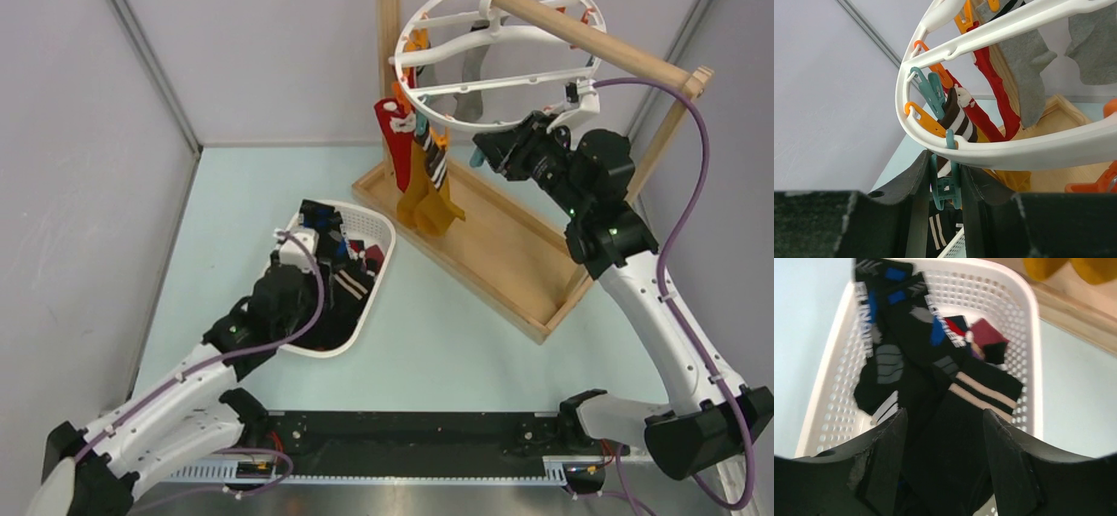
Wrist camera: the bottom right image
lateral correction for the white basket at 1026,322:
Right.
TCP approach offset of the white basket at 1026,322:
152 millimetres.
